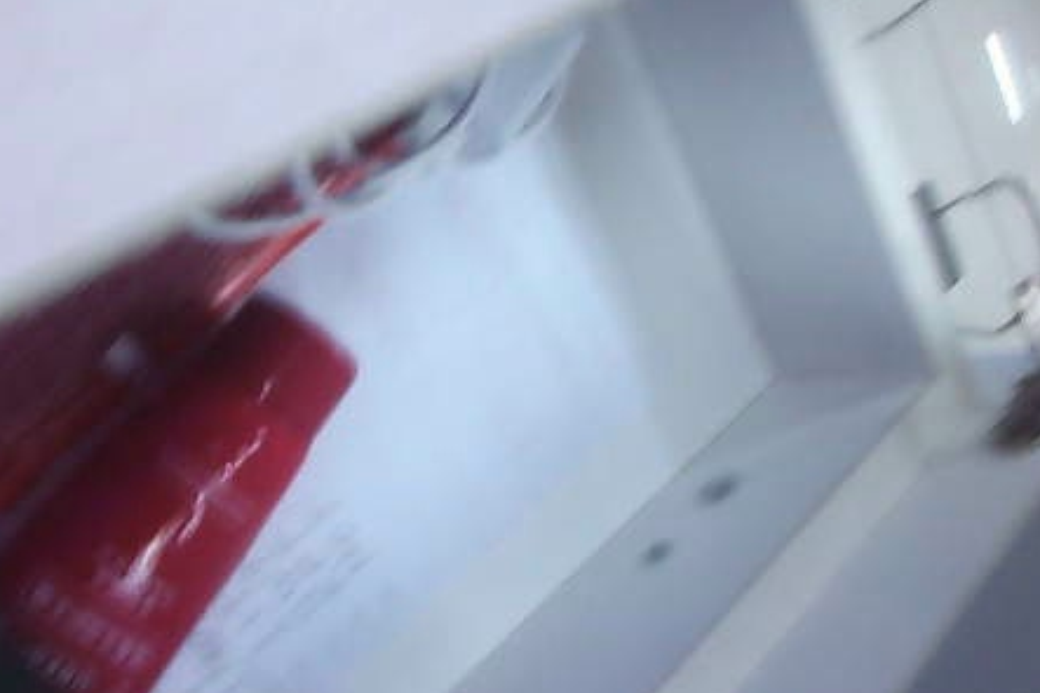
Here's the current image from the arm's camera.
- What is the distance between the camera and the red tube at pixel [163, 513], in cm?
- 22.4 cm.
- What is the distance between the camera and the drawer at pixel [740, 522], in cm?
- 31.7 cm.
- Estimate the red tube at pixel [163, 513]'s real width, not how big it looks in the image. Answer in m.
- 0.039 m.
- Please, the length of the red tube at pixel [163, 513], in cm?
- 9.0 cm.
